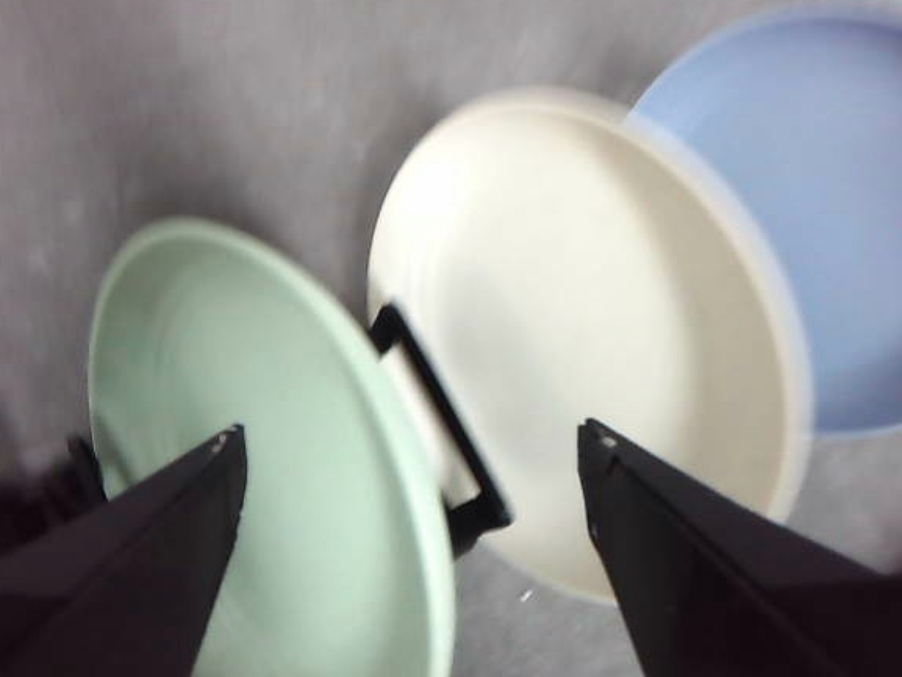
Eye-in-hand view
Where's the green plate @ 216,333 relative to the claw, left or right?
Answer: Left.
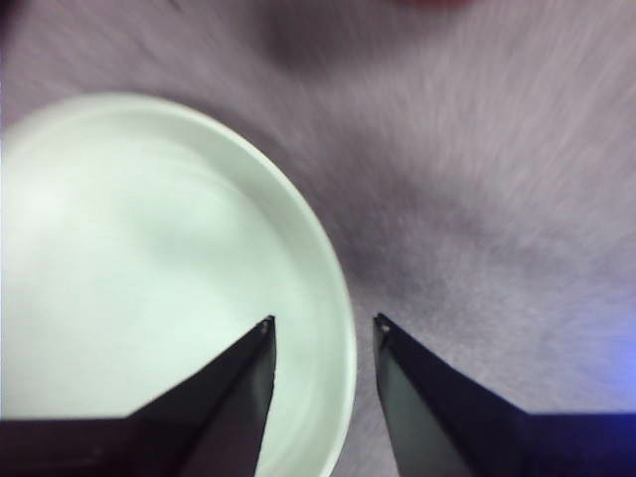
Where's the green plate @ 155,236 relative to the claw, left or right?
Answer: Left.
